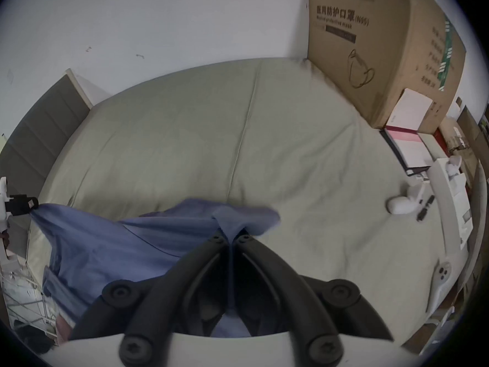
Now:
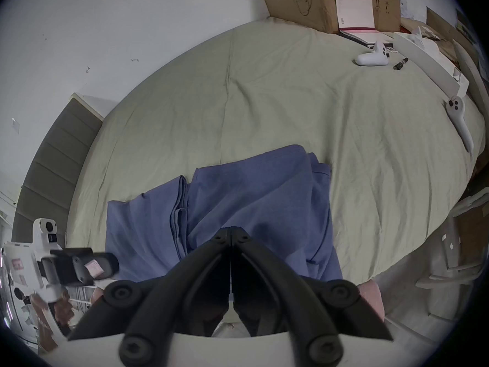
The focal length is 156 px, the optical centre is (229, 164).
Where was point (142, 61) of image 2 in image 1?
[148, 59]
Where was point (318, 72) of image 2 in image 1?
[345, 223]
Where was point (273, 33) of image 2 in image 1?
[310, 97]
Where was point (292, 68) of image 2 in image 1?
[320, 200]
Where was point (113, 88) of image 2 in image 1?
[110, 78]
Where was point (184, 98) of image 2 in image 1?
[171, 169]
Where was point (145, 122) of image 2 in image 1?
[120, 172]
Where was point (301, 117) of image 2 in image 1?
hidden
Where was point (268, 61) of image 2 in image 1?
[295, 166]
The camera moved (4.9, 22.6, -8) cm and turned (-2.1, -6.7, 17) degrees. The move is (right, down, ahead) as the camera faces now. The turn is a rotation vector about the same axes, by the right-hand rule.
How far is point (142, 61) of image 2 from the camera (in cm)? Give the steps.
Same point in image 1: (148, 59)
Lens distortion: too large to triangulate
Depth ~ 79.5 cm
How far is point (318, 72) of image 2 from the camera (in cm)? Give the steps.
Same point in image 1: (345, 223)
Lens distortion: too large to triangulate
Depth ~ 26.5 cm
